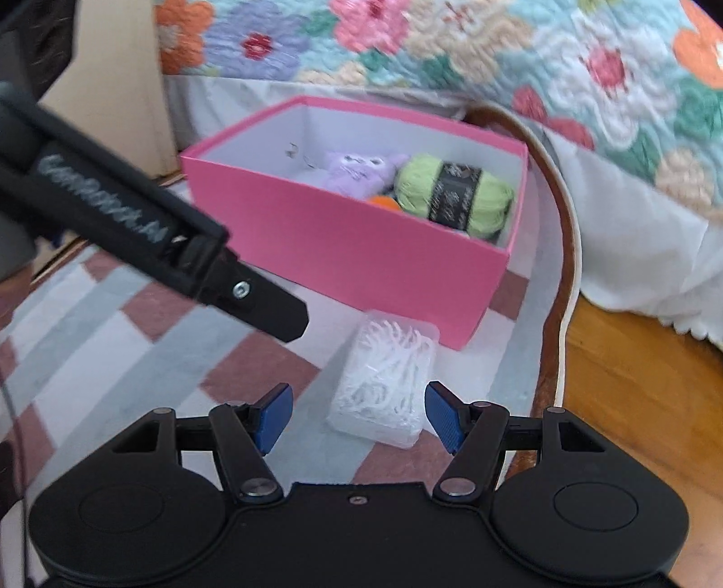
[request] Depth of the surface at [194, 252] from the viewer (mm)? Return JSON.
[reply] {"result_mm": 72}
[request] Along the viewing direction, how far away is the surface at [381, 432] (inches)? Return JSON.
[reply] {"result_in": 8.0}
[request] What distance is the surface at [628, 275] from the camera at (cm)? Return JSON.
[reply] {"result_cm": 27.0}
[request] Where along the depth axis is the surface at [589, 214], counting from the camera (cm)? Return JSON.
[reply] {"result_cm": 27.6}
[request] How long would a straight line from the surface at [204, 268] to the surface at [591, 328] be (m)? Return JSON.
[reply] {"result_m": 0.365}
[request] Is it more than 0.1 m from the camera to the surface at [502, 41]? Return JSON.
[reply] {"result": true}
